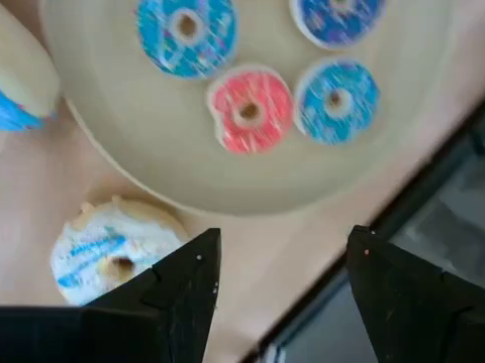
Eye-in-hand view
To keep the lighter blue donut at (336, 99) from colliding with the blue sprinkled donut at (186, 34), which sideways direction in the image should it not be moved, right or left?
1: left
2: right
1

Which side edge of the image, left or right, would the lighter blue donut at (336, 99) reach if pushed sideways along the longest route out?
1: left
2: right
1

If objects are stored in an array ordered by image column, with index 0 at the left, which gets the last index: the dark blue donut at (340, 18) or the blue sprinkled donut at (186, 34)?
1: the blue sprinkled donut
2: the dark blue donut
2

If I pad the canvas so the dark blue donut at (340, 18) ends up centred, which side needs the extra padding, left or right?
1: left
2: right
2

